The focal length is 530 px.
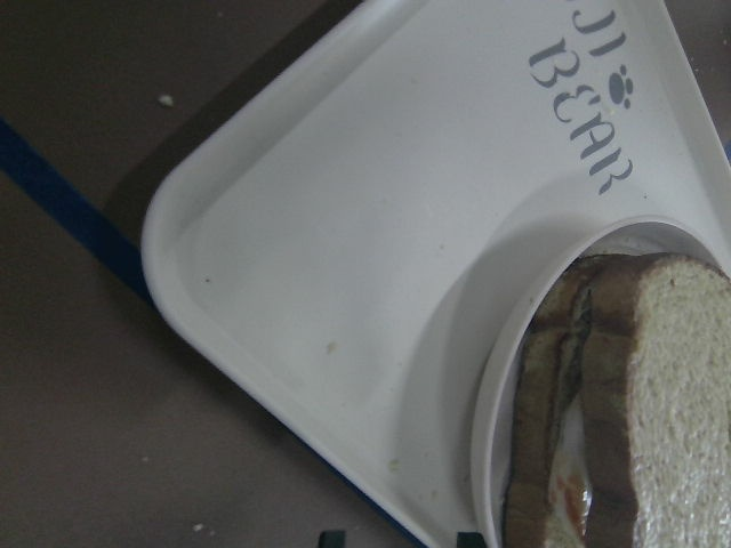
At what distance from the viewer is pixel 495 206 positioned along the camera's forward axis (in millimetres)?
228

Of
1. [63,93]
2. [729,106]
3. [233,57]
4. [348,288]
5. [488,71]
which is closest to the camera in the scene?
[63,93]

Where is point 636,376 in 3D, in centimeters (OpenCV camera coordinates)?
(10.2, 3.7, 20.0)

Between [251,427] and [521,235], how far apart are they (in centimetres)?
14.1

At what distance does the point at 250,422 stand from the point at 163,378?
3.4 cm

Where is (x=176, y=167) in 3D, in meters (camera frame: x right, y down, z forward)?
(-0.057, -0.033, 0.161)

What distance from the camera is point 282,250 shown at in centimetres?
17.9

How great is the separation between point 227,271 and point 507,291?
0.126 metres

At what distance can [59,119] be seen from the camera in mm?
145

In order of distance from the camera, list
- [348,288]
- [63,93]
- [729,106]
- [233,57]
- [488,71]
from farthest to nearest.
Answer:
[729,106] > [488,71] > [348,288] > [233,57] > [63,93]

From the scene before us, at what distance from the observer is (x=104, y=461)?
15.9 centimetres

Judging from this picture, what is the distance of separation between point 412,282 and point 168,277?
0.093m

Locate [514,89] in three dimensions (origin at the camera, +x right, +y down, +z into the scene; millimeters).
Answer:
(64, -81, 228)

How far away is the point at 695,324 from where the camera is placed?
0.220 metres

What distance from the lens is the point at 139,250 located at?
15.8cm

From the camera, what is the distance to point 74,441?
155 millimetres

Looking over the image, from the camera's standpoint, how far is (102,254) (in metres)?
0.153

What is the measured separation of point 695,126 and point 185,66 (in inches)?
10.65

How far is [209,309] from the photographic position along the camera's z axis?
0.167 m

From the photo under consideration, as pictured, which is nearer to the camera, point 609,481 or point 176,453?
point 176,453

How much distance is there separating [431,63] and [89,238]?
0.137m

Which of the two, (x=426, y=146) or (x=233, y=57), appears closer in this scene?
(x=233, y=57)

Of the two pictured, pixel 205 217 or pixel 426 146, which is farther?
pixel 426 146
